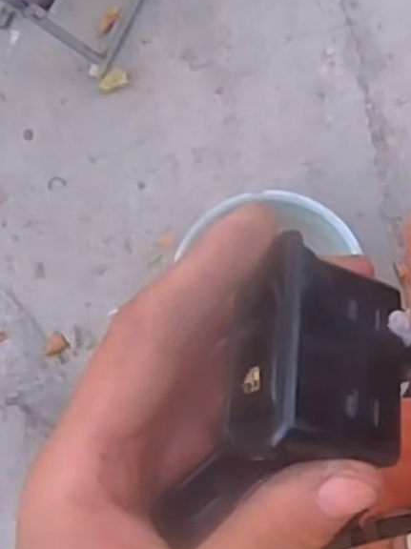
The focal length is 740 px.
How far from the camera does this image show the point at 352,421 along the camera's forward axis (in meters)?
0.17

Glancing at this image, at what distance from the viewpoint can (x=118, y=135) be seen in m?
1.57

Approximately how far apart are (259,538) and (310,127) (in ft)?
4.57

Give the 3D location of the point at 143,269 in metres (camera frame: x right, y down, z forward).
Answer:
(-0.126, -0.011, 1.552)

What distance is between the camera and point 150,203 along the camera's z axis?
61.48 inches

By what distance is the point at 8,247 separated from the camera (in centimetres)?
160.5

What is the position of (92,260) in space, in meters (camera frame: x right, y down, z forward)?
(-0.232, -0.029, 1.581)

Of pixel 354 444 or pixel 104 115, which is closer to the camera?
pixel 354 444

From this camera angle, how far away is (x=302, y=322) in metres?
0.17

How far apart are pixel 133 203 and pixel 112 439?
4.617 ft

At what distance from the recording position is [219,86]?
1531 mm

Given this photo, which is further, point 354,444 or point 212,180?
point 212,180

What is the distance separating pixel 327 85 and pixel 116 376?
1.41m

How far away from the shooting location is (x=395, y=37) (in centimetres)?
147.2

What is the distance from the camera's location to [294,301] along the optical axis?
0.557 feet

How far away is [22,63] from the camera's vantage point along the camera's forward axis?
5.160ft

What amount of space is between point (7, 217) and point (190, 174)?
40.0 centimetres

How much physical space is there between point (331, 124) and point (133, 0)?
47.6cm

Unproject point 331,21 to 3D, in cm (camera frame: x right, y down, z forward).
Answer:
(25.6, -51.5, 149.8)

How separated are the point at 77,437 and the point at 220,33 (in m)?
1.45
